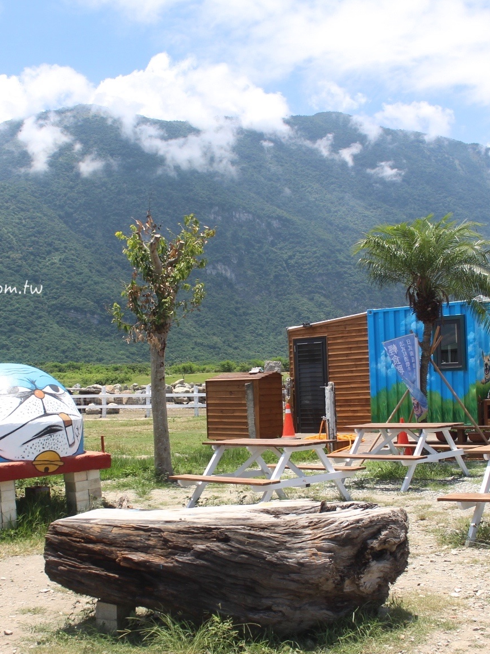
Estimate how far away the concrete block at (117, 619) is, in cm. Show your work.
Opposite edges: (95, 611), (134, 611)
Actual size ~ 24.0 cm
Size in pixels = 134 - 95 = 39 px
Focal length ~ 820 px
Depth = focal length * actual size / size in pixels = 820 * 24.0 / 39 = 504.6 cm
